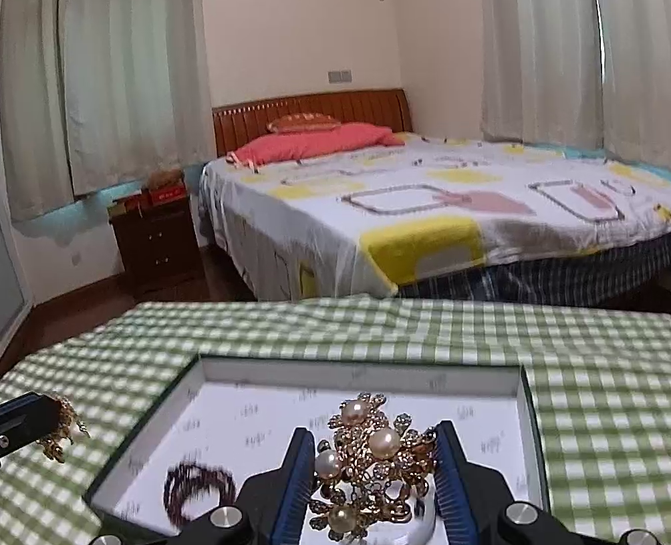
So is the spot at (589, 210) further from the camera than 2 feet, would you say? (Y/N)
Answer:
Y
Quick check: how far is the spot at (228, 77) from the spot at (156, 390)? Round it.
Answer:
about 8 feet
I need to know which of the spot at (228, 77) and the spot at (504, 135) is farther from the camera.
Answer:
the spot at (228, 77)
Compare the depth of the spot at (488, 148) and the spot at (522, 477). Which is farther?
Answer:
the spot at (488, 148)
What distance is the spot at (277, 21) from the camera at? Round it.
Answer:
about 8 feet
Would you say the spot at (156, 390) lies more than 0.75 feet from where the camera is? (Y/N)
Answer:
Y
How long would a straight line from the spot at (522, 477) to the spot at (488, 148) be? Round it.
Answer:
about 6 feet
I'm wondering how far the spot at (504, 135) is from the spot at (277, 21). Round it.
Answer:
about 5 feet
